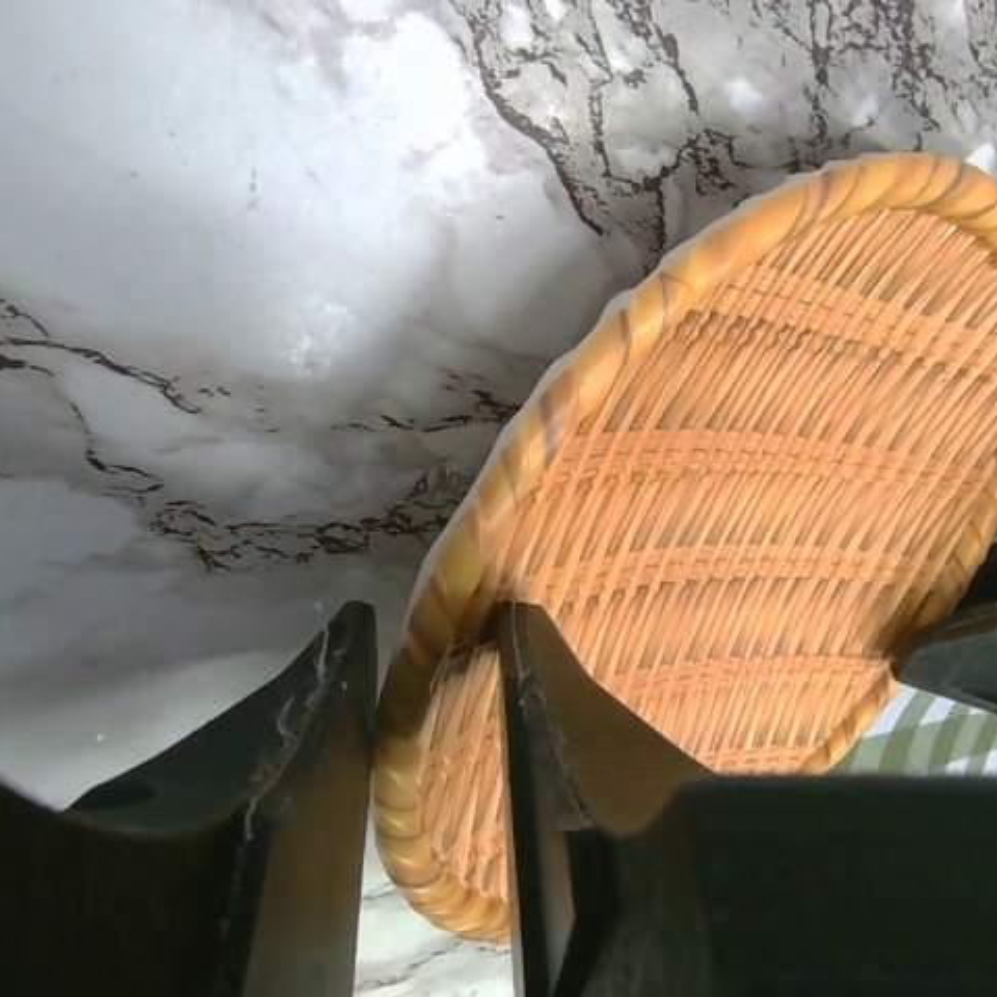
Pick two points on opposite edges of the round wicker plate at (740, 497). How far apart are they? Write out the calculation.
True span ≈ 16.8 cm
Edge pixels: (446, 927), (971, 169)
Span in the image = √((971 - 446)² + (927 - 169)²) = 922 px
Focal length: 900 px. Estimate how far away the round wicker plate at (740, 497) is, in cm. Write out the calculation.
Depth = focal length × true span / span in the image = 900 × 16.8 / 922 = 16.4 cm
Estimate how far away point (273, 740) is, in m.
0.09
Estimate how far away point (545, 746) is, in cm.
8.6
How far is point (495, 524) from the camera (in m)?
0.13
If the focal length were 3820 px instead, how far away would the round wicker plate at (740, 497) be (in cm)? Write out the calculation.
Depth = focal length × true span / span in the image = 3820 × 16.8 / 922 = 69.6 cm
